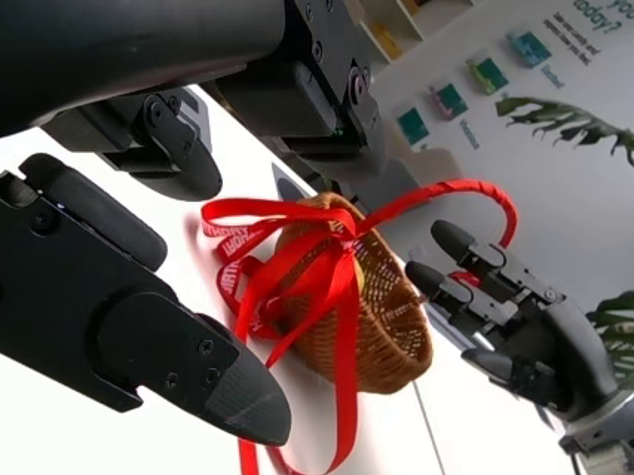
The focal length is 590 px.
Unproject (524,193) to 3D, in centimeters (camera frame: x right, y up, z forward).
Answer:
(108.7, 23.4, 315.3)

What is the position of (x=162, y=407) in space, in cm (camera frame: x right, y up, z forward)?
(-9.1, -10.0, 34.8)

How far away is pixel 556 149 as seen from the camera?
3159 mm

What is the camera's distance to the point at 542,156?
3187mm

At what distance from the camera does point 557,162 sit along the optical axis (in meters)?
3.12

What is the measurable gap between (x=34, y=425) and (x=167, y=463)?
0.275 feet

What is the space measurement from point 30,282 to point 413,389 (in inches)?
25.78

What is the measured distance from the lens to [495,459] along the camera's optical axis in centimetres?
80.5

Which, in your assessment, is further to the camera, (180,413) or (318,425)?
(318,425)

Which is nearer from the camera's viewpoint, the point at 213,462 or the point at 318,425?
the point at 213,462

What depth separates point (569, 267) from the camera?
287.7cm

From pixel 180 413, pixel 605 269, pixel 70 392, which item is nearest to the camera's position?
pixel 70 392

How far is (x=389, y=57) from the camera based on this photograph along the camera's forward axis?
4119 mm

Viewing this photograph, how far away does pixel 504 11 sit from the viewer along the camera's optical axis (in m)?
3.75

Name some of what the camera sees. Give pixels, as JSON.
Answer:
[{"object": "basket", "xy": [386, 343]}]

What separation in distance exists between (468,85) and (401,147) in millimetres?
558

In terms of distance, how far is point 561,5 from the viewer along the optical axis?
3513 mm
